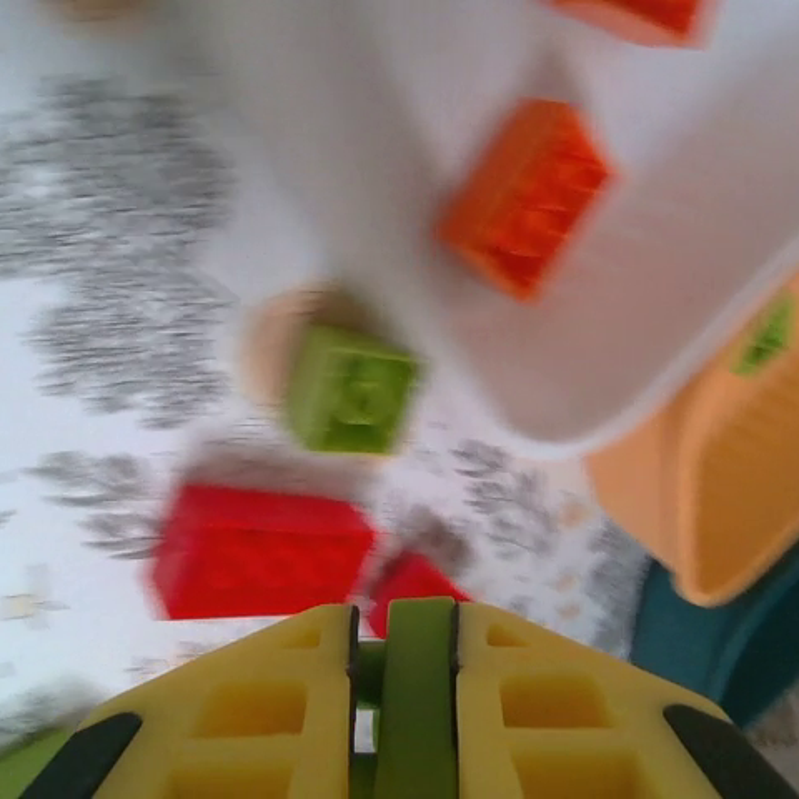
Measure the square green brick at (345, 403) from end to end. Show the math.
True size: about 3.4 cm
Opposite edges: (330, 452), (367, 336)
Size in the image = sqrt((367 - 330)^2 + (452 - 336)^2) = 122 px
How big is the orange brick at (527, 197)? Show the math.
True size: about 4.9 cm
Opposite edges: (479, 270), (579, 120)
Size in the image = sqrt((579 - 479)^2 + (270 - 120)^2) = 180 px
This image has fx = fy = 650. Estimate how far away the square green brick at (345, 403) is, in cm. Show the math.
Depth = focal length * true size / size in the image = 650 * 3.4 / 122 = 18.1 cm
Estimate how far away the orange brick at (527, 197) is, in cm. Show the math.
Depth = focal length * true size / size in the image = 650 * 4.9 / 180 = 17.7 cm
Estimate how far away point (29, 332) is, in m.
0.15
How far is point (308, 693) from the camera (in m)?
0.07
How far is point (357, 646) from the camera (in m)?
0.08
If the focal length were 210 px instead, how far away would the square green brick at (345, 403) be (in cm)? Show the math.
Depth = focal length * true size / size in the image = 210 * 3.4 / 122 = 5.9 cm
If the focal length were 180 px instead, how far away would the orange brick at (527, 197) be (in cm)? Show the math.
Depth = focal length * true size / size in the image = 180 * 4.9 / 180 = 4.9 cm
